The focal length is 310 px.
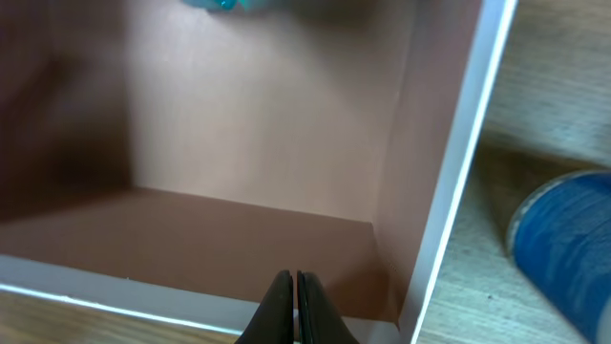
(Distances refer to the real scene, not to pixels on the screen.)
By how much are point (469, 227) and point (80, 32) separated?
0.787ft

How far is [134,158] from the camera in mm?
183

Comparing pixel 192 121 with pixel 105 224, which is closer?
pixel 105 224

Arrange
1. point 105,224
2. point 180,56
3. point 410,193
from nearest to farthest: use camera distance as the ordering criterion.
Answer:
point 410,193
point 105,224
point 180,56

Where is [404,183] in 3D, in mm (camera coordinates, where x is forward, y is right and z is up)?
(127, 42, -5)

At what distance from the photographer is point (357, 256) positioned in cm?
14.2

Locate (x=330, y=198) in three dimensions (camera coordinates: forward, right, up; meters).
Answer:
(0.177, 0.016, -0.015)

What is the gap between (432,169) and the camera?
94mm

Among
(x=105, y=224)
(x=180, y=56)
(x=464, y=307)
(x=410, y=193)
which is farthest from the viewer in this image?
(x=464, y=307)

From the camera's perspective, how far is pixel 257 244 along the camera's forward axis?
0.144 meters

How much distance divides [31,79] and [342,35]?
165 millimetres

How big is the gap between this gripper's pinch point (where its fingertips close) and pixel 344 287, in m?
0.031

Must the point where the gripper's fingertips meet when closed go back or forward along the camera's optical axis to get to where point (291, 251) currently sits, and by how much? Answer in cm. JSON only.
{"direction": "forward", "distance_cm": 4.6}

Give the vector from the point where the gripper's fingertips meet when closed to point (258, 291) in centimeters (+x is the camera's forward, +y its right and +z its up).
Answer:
(1.8, -1.6, -0.9)

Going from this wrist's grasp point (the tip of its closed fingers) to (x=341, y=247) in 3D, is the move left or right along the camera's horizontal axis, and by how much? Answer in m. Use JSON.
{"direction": "right", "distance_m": 0.019}

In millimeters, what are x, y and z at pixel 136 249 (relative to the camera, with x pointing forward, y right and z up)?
(128, -69, -33)

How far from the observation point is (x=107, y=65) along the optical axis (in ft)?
0.558

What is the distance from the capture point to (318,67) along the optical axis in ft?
0.520

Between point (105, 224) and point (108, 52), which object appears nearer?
point (105, 224)

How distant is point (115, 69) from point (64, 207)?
0.078 m

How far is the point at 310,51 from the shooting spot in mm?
157

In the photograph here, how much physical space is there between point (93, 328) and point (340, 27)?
10.32 inches

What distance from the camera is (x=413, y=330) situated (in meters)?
0.094

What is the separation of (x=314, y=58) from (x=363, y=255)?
0.100 meters

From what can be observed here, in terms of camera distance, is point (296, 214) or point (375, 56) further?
point (296, 214)

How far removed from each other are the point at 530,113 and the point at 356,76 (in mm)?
89

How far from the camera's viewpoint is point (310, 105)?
164 millimetres
